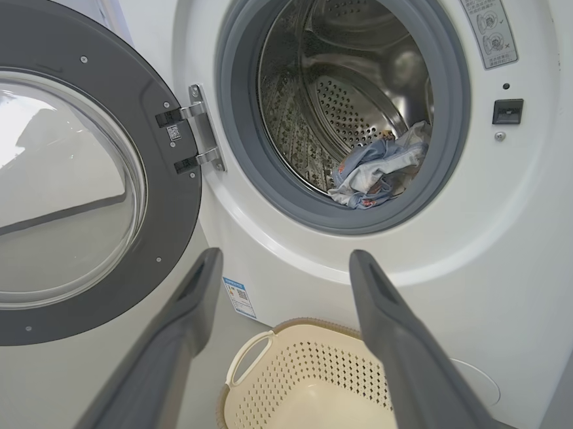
I want to know how far the open door at pixel [166, 219] is from the camera. Use mm. Answer in JSON. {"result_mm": 486}
From the camera, how far is the surface at [548, 8]? Use mm. Answer in JSON. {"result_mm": 218}
Is the surface at [327, 392] more in the foreground than the surface at [548, 136]? Answer in JSON. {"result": false}
Looking at this photo, is the surface at [211, 39] farther from the camera than the surface at [338, 298]? Answer in JSON. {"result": false}
the depth at the surface at [121, 212]? Use mm. Answer in JSON. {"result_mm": 436}
